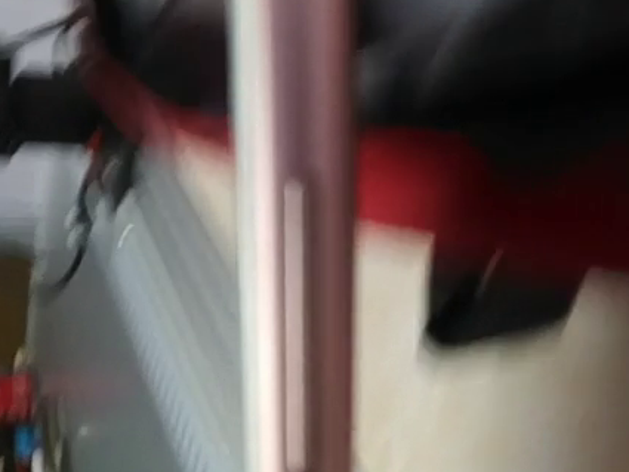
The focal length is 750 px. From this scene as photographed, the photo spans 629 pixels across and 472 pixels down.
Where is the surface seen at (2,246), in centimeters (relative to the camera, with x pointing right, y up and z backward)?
(-35.5, -1.4, -81.9)

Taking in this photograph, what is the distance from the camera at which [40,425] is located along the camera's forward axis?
817 mm

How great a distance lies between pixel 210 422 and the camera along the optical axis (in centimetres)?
38.4

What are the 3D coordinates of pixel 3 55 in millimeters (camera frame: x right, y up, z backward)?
(-222, 128, -503)

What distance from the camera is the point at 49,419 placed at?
772mm

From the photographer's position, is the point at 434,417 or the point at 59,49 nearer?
the point at 434,417

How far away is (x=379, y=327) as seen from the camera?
25.7cm

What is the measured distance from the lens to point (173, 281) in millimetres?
434

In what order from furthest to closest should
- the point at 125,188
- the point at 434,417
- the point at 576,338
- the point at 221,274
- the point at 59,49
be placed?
the point at 59,49 → the point at 125,188 → the point at 221,274 → the point at 434,417 → the point at 576,338

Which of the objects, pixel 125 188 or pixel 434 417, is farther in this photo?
pixel 125 188

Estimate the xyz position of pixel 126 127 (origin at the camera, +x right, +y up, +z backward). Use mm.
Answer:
(-131, 75, -514)

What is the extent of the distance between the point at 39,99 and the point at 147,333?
19.5 centimetres

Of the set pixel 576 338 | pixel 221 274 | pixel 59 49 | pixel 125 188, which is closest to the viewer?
pixel 576 338

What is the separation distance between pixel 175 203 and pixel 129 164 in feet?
0.30

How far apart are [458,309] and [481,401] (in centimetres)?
2.8

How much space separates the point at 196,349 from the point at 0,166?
19.39 inches

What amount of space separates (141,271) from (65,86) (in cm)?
16.0

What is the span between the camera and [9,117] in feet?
1.69

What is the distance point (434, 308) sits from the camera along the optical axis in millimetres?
221

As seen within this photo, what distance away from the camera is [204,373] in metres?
0.39

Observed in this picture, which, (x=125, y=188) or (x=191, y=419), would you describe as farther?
(x=125, y=188)

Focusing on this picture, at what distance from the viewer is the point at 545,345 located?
0.19 m

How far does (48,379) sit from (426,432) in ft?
2.17
